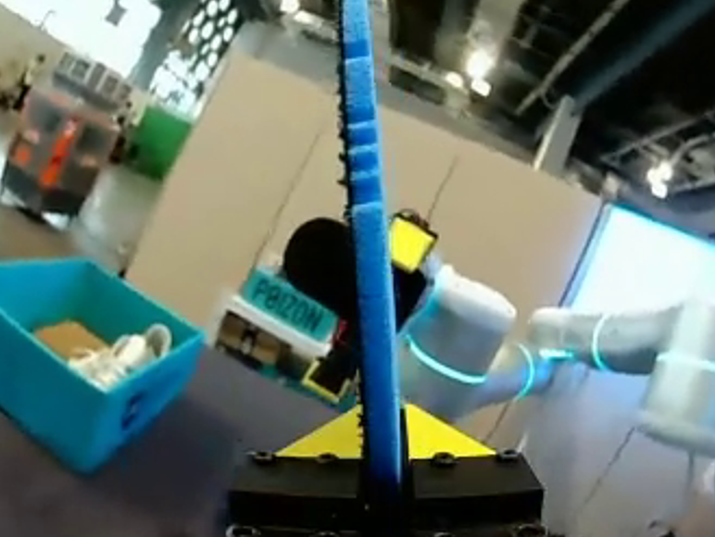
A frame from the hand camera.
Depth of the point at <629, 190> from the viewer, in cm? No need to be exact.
703 centimeters
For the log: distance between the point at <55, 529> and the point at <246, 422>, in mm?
507 millimeters
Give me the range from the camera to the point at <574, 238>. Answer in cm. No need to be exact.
216 centimeters
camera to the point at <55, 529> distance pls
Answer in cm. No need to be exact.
36 centimeters
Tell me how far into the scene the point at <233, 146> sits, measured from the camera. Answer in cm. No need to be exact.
262 centimeters
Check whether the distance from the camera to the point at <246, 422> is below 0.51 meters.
nope
